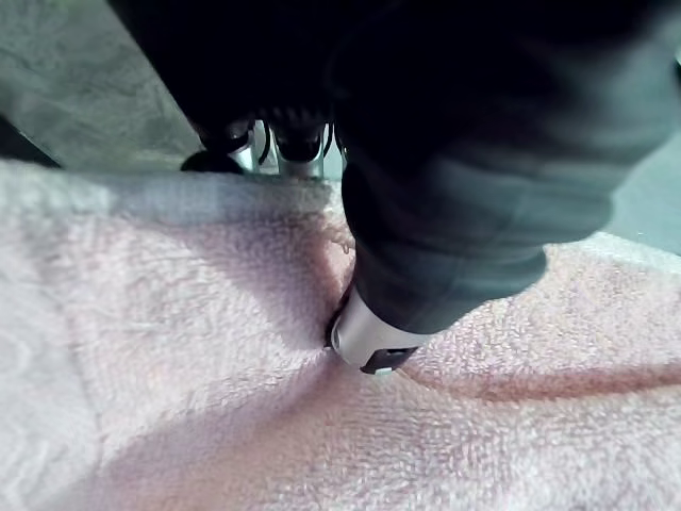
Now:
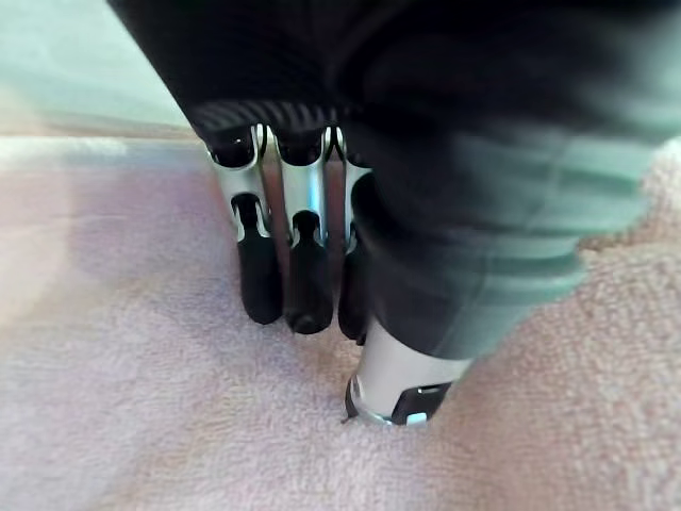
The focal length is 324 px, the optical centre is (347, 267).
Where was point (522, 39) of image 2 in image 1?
on the gripper
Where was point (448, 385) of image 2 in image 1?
on the gripper
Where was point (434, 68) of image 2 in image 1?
on the gripper
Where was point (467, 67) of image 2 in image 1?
on the gripper
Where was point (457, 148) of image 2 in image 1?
on the gripper
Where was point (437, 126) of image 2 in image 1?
on the gripper
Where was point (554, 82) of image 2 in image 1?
on the gripper
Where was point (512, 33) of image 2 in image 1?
on the gripper
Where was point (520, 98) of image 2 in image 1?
on the gripper
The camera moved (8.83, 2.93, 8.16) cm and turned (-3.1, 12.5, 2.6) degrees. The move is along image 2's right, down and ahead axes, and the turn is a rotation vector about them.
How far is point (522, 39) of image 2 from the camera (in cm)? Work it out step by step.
In image 1: it moves with the camera, so can't triangulate
Depth ≈ 5.0 cm
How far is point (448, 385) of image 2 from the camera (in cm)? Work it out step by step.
In image 1: it moves with the camera, so can't triangulate
Depth ≈ 8.4 cm
